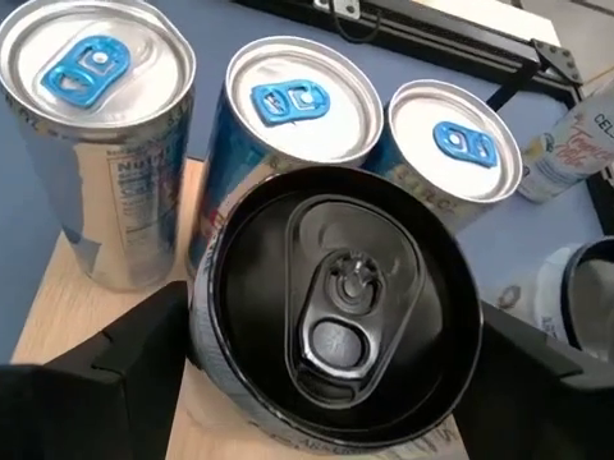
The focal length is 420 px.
1. For this image, is the spot at pixel (x=582, y=295) less than 16cm away from the camera? (Y/N)
Y
2. Depth of the spot at pixel (x=156, y=150) from the viewer? Measure in centimetres.
11.8
3. Find the depth of the spot at pixel (x=229, y=169). Measure in centimetres.
13.5
4. distance from the spot at pixel (x=402, y=290) to the spot at pixel (x=411, y=335)? Measure in centimetres.
0.9
5. Distance of the spot at pixel (x=402, y=290) from the lens? Measure in centimetres.
8.6
